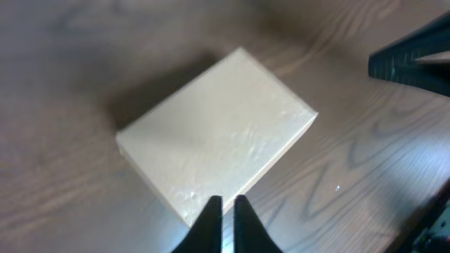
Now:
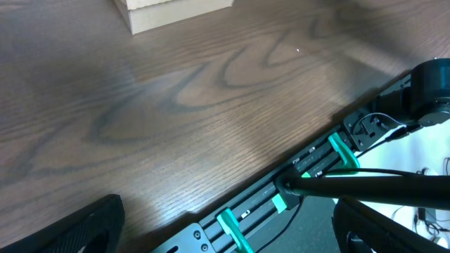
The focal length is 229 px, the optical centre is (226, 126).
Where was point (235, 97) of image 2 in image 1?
out of view
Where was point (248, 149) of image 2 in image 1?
out of view
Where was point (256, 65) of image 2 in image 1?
[297, 219]
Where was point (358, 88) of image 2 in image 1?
[402, 216]
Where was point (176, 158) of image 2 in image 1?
out of view
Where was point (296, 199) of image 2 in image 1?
out of view
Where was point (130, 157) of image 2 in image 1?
out of view
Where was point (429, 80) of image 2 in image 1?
moved
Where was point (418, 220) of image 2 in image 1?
out of view
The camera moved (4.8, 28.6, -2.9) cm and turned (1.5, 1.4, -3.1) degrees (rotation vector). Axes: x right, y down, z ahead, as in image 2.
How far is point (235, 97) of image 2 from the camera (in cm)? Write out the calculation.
Same point in image 1: out of view, so can't triangulate
Depth: about 38.7 cm
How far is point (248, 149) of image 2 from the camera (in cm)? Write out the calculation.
Same point in image 1: out of view, so can't triangulate
Depth: about 37.2 cm
